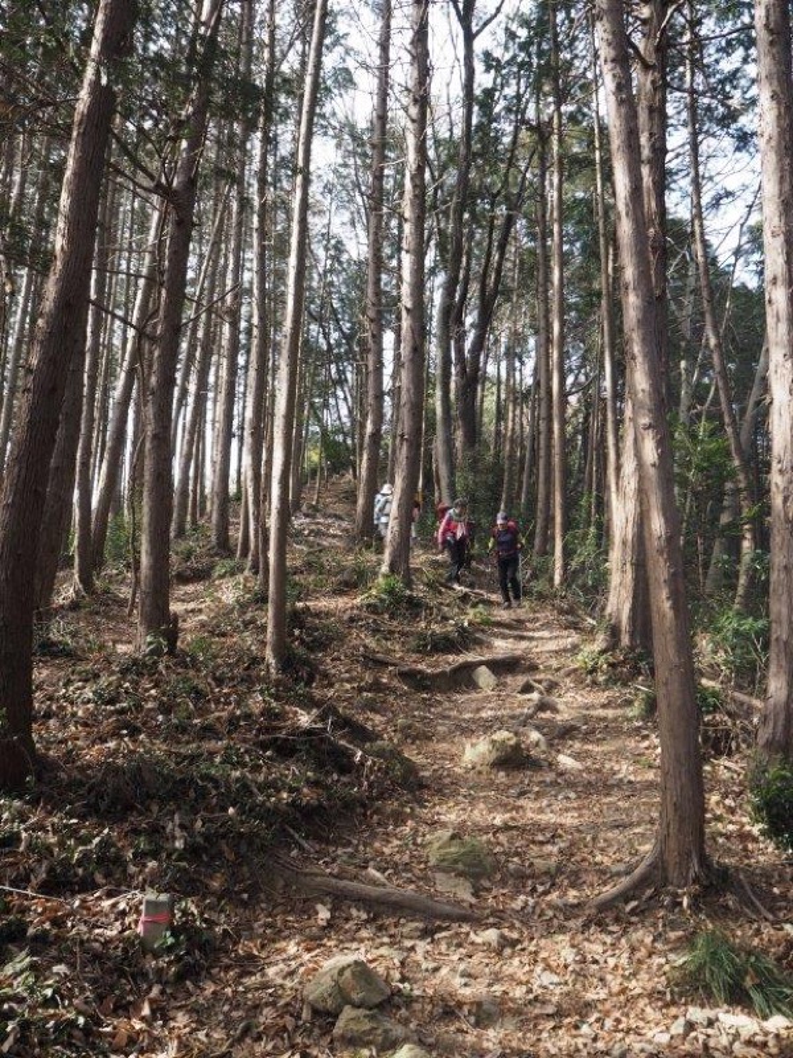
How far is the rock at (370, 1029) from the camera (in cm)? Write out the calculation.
Edge pixels: (334, 1026), (409, 1036)
Physical size ≈ 37.9 cm
Size in the image = √((409 − 334)² + (1036 − 1026)²) = 76 px
Focal length ≈ 730 px
Depth = focal length × physical size ÷ size in the image = 730 × 37.9 ÷ 76 = 364.0 cm
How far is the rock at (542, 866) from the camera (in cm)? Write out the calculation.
Edge pixels: (531, 865), (558, 865)
Physical size ≈ 20.4 cm
Size in the image = 558 − 531 = 27 px
Depth = focal length × physical size ÷ size in the image = 730 × 20.4 ÷ 27 = 551.6 cm
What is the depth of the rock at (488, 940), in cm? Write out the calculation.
Edge pixels: (476, 932), (506, 945)
Physical size ≈ 21.0 cm
Size in the image = √((506 − 476)² + (945 − 932)²) = 33 px
Depth = focal length × physical size ÷ size in the image = 730 × 21.0 ÷ 33 = 464.5 cm
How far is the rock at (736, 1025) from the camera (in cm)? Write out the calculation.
Edge pixels: (718, 1017), (760, 1030)
Physical size ≈ 23.2 cm
Size in the image = √((760 − 718)² + (1030 − 1017)²) = 44 px
Depth = focal length × physical size ÷ size in the image = 730 × 23.2 ÷ 44 = 384.9 cm
